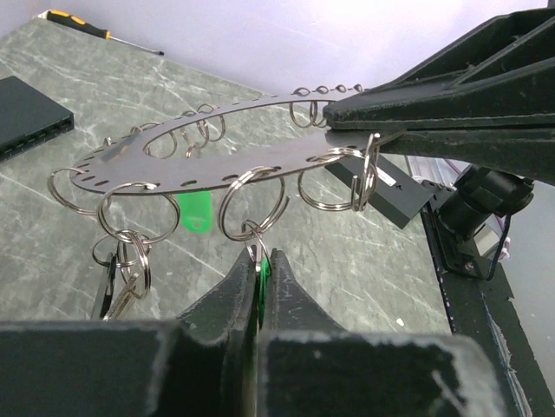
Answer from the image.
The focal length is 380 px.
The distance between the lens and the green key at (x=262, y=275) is 11.0 cm.
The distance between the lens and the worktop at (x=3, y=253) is 35.3 cm.
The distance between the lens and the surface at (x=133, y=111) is 55.5 cm.
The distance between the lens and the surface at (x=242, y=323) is 7.5 cm.
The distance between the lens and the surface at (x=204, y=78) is 68.1 cm.
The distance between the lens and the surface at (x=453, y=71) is 13.1 cm.
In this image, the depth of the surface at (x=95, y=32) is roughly 67.1 cm.
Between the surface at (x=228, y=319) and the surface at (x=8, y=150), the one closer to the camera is the surface at (x=228, y=319).
